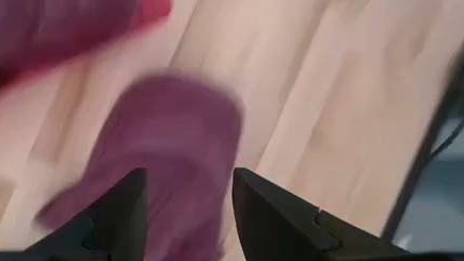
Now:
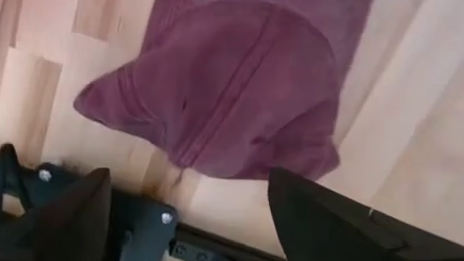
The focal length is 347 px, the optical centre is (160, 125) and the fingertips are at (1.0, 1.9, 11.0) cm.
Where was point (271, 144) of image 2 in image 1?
[181, 244]
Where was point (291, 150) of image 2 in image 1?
[193, 248]
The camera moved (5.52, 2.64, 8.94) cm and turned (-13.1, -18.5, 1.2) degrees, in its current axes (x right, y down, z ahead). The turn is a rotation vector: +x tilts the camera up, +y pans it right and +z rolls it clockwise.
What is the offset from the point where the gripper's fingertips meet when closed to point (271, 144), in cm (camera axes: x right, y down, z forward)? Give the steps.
Same point in image 1: (181, 244)
Lens distortion: small
Without the rotation = (181, 244) rotated by (13.1, 18.5, -1.2) degrees = (298, 164)
Parallax in x = 298 - 271 = 27 px
Pixels from centre = 298 - 160 = 138 px
Depth = (focal length * move right - pixels from centre * move ahead) / parallax = (347 * 5.52 - 138 * 8.94) / 27 = (1915.44 - 1233.72) / 27 = 681.72 / 27 = 25.2 cm
Right of the camera = (x - centre x) * depth / focal length = (271 - 160) * 25.2 / 347 = 8.1 cm
Down from the camera = (y - centre y) * depth / focal length = (144 - 125) * 25.2 / 347 = 1.4 cm
From the fingertips = (right, down, depth) - fingertips = (8.1, 1.4, 25.2) - (1.0, 1.9, 11.0) = (7.1, -0.5, 14.2) cm
Between the fingers? no
